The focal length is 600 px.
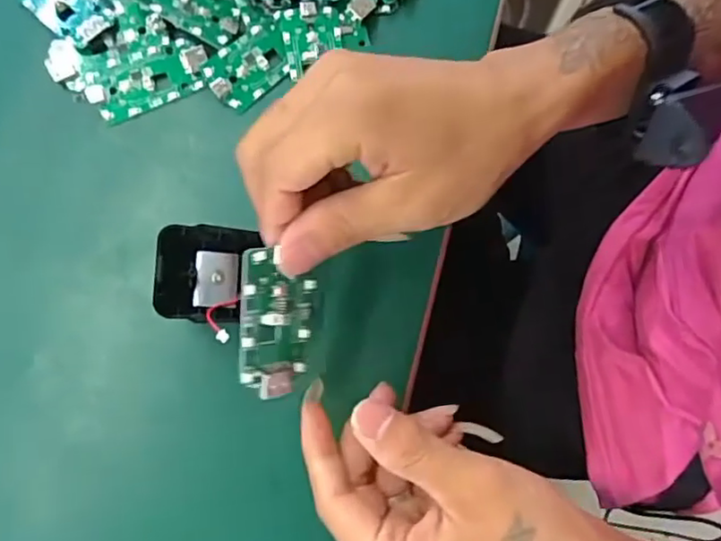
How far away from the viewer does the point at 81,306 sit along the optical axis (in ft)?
1.034

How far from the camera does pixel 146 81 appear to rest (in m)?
0.331

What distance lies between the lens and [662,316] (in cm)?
42.5

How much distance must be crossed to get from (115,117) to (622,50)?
0.844 ft

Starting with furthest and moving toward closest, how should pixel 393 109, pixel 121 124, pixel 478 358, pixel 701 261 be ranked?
pixel 478 358 → pixel 701 261 → pixel 121 124 → pixel 393 109

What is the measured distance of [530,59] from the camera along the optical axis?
254 mm

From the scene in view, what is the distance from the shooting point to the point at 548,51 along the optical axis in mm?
259

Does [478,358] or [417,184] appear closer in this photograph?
[417,184]

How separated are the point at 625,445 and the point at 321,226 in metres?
0.335

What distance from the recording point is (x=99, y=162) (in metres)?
0.327

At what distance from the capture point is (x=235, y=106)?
0.333 meters

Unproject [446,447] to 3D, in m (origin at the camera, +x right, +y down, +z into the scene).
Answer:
(0.035, 0.071, 0.241)

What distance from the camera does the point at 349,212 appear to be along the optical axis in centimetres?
23.3

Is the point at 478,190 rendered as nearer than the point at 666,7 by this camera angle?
Yes

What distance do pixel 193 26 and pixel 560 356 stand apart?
393 mm

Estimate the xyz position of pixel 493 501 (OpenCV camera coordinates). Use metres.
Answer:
(0.052, 0.089, 0.230)

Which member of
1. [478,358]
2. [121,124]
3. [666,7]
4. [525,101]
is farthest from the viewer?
[478,358]

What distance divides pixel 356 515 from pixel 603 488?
0.303 metres

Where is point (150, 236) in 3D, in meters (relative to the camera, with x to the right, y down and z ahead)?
(-0.109, -0.018, 0.321)

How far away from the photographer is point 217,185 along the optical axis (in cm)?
32.8

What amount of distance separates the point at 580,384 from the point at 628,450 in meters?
0.059

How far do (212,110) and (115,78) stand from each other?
53 mm

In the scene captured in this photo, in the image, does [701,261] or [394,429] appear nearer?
[394,429]
